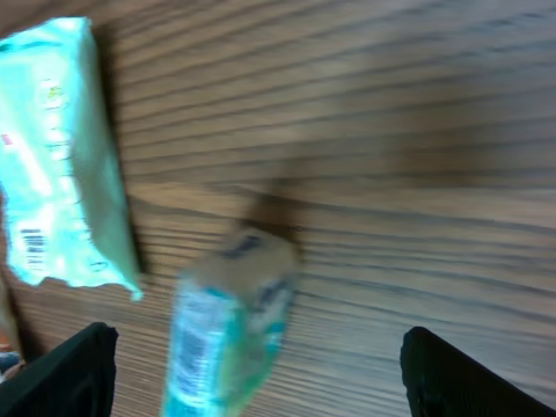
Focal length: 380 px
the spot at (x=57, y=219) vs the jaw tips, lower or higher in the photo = higher
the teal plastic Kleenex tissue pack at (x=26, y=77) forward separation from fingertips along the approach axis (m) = 0.087
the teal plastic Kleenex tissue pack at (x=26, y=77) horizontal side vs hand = left
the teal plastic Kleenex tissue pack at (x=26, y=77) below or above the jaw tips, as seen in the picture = above
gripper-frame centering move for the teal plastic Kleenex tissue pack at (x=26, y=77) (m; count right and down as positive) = [-0.100, -0.056]
